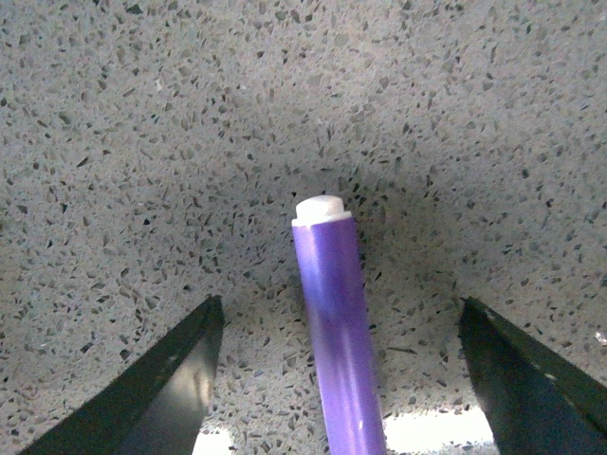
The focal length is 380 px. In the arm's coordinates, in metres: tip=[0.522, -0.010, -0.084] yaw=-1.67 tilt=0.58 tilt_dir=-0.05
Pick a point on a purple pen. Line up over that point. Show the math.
Purple pen: pixel (323, 227)
Where the gripper would land: (336, 312)
Gap right in the picture ≈ -0.004 m
Gap up in the picture ≈ 0.022 m
Picture right, in the arm's axes = (cos(yaw), sin(yaw)) = (cos(-1.67), sin(-1.67)) = (-0.099, -0.995)
Picture up, in the arm's axes = (-sin(yaw), cos(yaw)) = (0.995, -0.099)
Move = gap right · picture right + gap up · picture up = -0.004 · (-0.099, -0.995) + 0.022 · (0.995, -0.099) = (0.022, 0.002) m
Target = tip + move = (0.522, -0.010) + (0.022, 0.002) = (0.544, -0.008) m
Distance to move = √(0.022² + 0.002²) = 0.022 m
Lined up already (within 0.02 m)? 0.022 ≥ 0.02, so no
